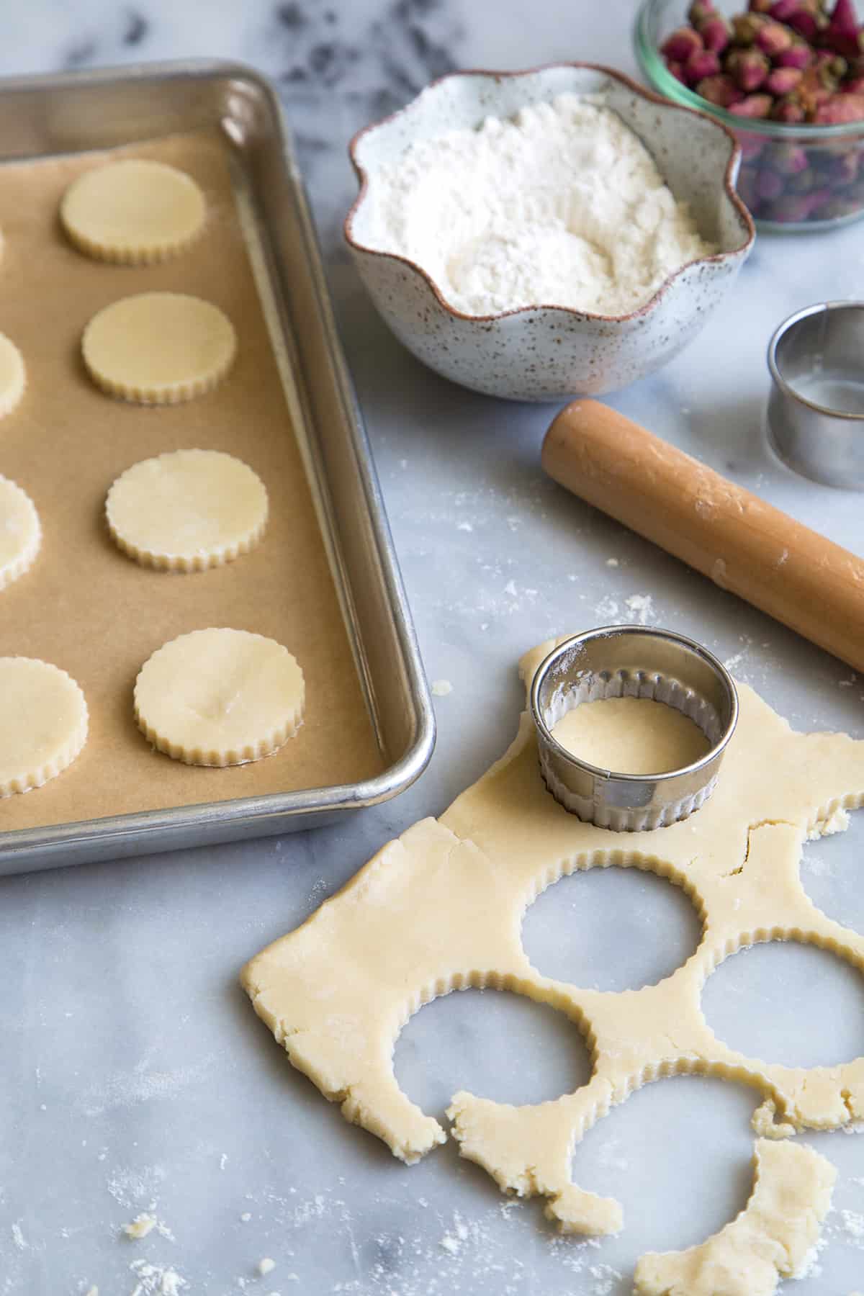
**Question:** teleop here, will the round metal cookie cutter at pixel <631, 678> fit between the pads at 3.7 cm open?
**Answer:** nope

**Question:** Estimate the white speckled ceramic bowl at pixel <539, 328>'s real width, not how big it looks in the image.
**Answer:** 14.4 cm

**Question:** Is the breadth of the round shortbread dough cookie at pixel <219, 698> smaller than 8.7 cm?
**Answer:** yep

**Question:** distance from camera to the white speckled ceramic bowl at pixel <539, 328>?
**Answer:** 77.8 cm

